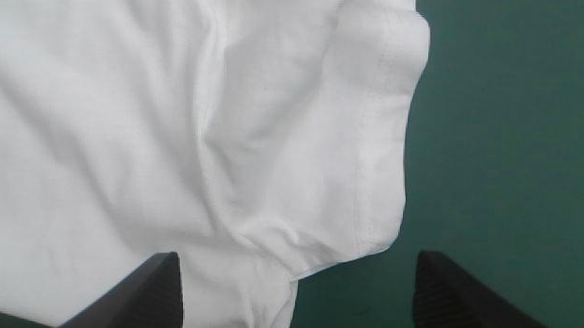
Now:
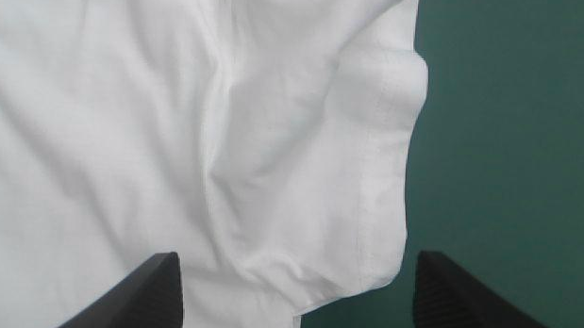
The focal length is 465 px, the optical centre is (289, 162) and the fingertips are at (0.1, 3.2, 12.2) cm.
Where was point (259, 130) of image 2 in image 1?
[254, 92]
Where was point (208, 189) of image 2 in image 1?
[203, 154]
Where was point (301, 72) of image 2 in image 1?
[298, 30]
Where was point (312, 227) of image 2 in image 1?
[309, 193]
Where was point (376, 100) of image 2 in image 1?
[376, 62]
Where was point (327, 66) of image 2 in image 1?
[326, 24]
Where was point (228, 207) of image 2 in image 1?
[223, 172]
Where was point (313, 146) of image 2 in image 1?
[310, 109]
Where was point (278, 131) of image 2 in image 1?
[274, 93]
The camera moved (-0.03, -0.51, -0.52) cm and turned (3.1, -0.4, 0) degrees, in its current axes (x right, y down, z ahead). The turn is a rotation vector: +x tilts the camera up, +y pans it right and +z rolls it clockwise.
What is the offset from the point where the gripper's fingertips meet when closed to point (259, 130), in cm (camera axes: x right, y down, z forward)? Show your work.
In image 1: (254, 92)
Lens distortion: small
With the camera's turn undone = (254, 92) rotated by (-3.1, 0.4, 0) degrees = (257, 118)
Shift in y = 118 - 130 = -12 px
Pixels from centre = 118 - 162 = -44 px
Depth = (focal length * move down - pixels from centre * move ahead) / shift = (465 * (-0.51) - (-44) * (-0.52)) / (-12) = (-237.15 - 22.88) / (-12) = -260.03 / (-12) = 21.7 cm
Right of the camera = (x - centre x) * depth / focal length = (259 - 289) * 21.7 / 465 = -1.4 cm
Down from the camera = (y - centre y) * depth / focal length = (130 - 162) * 21.7 / 465 = -1.5 cm
From the fingertips = (right, down, depth) - fingertips = (-1.4, -1.5, 21.7) - (0.1, 3.2, 12.2) = (-1.5, -4.7, 9.5) cm
Would closing now pinch that exact spot? no
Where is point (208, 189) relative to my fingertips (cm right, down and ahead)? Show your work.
In image 1: (203, 154)
Lens distortion: small
With the camera's turn undone = (203, 154) rotated by (-3.1, 0.4, 0) degrees = (206, 179)
Shift in y = 179 - 189 = -10 px
Pixels from centre = 179 - 162 = 17 px
Depth = (focal length * move down - pixels from centre * move ahead) / shift = (465 * (-0.51) - 17 * (-0.52)) / (-10) = (-237.15 - (-8.84)) / (-10) = -228.31 / (-10) = 22.8 cm
Right of the camera = (x - centre x) * depth / focal length = (208 - 289) * 22.8 / 465 = -4.0 cm
Down from the camera = (y - centre y) * depth / focal length = (189 - 162) * 22.8 / 465 = 1.3 cm
From the fingertips = (right, down, depth) - fingertips = (-4.0, 1.3, 22.8) - (0.1, 3.2, 12.2) = (-4.1, -1.9, 10.6) cm
Would closing now pinch that exact spot? no
